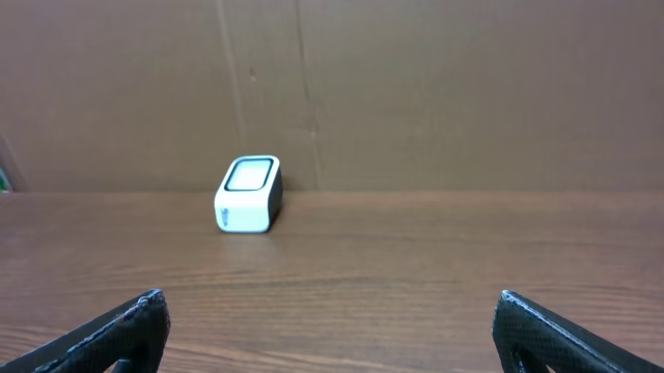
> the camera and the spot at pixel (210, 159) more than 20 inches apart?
yes
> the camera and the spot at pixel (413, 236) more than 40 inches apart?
no
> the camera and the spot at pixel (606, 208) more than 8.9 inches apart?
yes
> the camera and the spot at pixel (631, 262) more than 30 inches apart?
no
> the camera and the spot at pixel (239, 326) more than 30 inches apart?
no
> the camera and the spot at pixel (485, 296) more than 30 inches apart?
no
